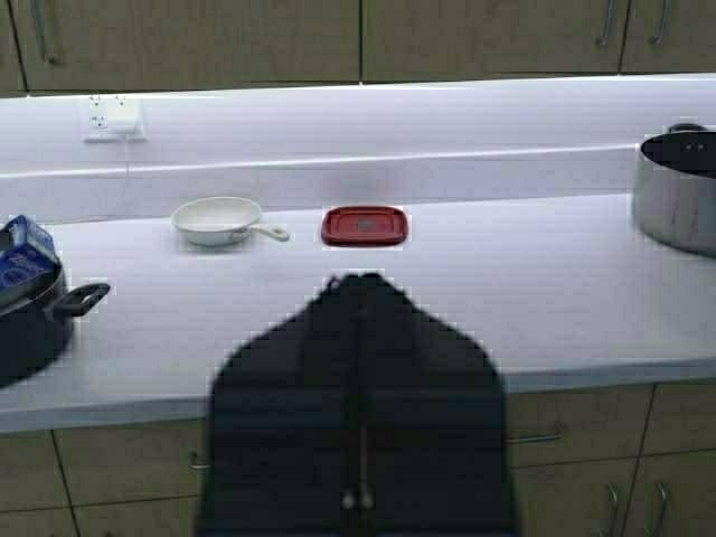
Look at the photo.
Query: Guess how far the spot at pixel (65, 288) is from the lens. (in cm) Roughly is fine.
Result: Roughly 87 cm from the viewpoint.
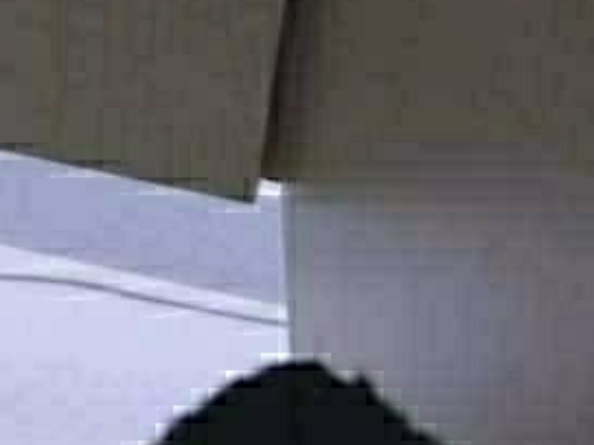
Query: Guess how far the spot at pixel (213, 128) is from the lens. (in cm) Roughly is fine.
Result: Roughly 60 cm from the viewpoint.
